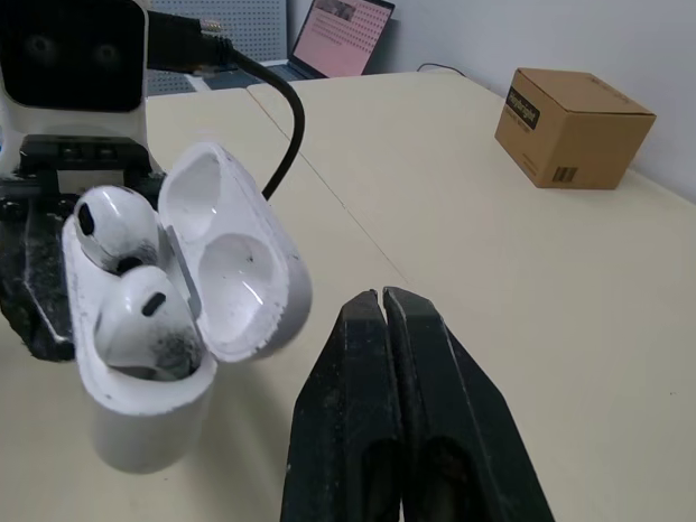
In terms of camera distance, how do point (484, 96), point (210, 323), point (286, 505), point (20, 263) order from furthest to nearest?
1. point (484, 96)
2. point (20, 263)
3. point (210, 323)
4. point (286, 505)

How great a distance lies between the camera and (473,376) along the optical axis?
0.219 ft

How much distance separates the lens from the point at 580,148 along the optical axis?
0.45m

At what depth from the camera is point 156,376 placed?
0.07 meters

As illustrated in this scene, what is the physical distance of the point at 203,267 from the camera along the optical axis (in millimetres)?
81

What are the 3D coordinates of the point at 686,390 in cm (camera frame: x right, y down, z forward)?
(23.3, 8.9, 29.7)

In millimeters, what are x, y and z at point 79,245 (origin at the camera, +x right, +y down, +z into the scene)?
(-54, -3, 87)

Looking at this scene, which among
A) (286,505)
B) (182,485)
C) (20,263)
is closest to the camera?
(286,505)

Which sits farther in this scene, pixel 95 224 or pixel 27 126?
pixel 27 126

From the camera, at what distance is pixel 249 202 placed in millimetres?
80

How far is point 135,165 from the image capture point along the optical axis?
0.15 metres

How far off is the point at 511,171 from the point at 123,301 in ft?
1.68

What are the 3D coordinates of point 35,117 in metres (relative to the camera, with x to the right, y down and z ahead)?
(-0.102, -0.047, 0.141)

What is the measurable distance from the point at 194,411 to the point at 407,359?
0.04 metres

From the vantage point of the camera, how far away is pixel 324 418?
0.206 ft

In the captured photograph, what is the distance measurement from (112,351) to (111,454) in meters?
0.02

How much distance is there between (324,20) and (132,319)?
1118mm

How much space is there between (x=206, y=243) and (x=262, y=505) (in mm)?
186

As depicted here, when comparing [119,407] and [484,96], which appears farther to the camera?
[484,96]

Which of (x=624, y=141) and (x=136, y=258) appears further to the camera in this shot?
(x=624, y=141)

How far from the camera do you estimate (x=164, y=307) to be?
0.07m

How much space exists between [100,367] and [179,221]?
37 mm

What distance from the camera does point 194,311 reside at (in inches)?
3.13
